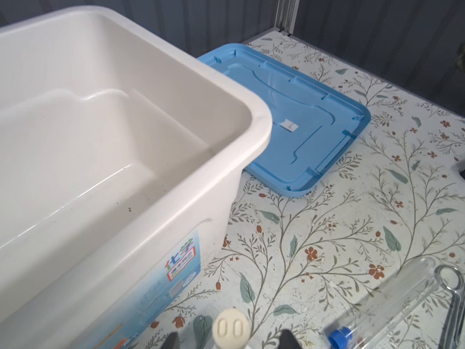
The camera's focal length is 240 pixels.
To push the blue cap at pixel x=340, y=336 off the farther of the photo's left and right edges, which side of it do I poke, right or left? Return JSON.
Answer:
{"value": "right"}
To get the white cap at pixel x=231, y=324 sliding away from the blue-capped test tube, which side of it do I hit, right or left, camera view? Return JSON.
Answer:
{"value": "right"}
Would a student be correct in claiming the camera is closer to the white cap at pixel x=231, y=324 than to the blue cap at pixel x=340, y=336? Return JSON.
Answer:
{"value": "yes"}
If you cut the photo vertically between the blue-capped test tube and the white cap at pixel x=231, y=324, would the white cap at pixel x=231, y=324 be on the right-hand piece? Return JSON.
Answer:
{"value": "no"}
Suppose you skip the blue cap at pixel x=340, y=336 except when it is farther from the camera than the white cap at pixel x=231, y=324. Do you skip the blue cap at pixel x=340, y=336? Return JSON.
Answer:
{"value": "no"}
